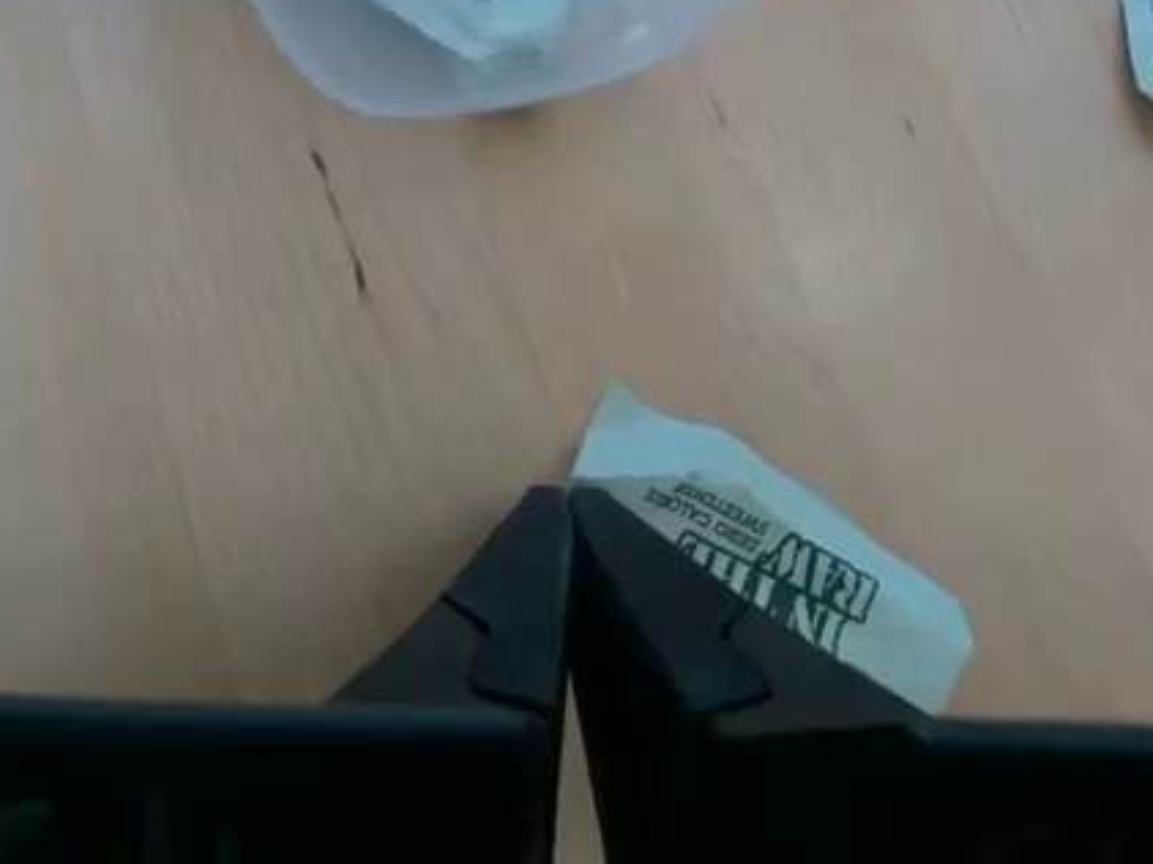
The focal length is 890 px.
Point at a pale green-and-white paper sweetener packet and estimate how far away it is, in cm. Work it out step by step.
Pixel: (744, 520)
Edges: (594, 420), (963, 668)
Size in the image = sqrt((963 - 594)**2 + (668 - 420)**2) = 445 px
True size ~ 6.3 cm
Depth = focal length * true size / size in the image = 890 * 6.3 / 445 = 12.6 cm
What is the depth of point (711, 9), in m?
0.143
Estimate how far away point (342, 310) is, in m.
0.111
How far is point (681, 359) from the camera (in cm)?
12.4
